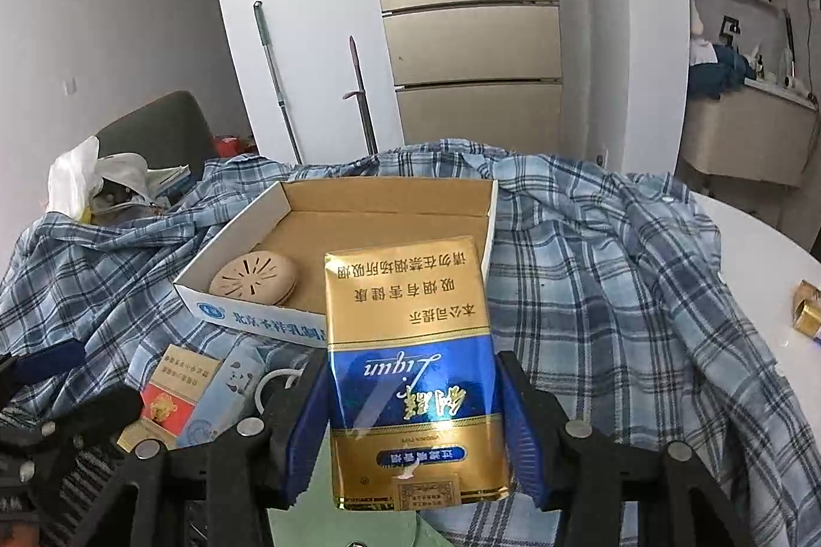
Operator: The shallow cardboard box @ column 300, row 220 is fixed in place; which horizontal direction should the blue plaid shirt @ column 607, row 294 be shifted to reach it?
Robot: left
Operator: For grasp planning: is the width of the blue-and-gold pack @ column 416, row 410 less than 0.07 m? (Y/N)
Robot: Y
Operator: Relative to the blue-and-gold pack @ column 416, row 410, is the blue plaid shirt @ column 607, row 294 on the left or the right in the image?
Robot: right
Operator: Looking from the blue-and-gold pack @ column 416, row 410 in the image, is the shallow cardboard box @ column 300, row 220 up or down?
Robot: up
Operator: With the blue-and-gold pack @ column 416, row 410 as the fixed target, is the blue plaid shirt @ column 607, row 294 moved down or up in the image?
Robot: down
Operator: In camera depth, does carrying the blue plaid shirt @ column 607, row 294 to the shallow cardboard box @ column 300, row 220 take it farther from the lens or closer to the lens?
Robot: farther
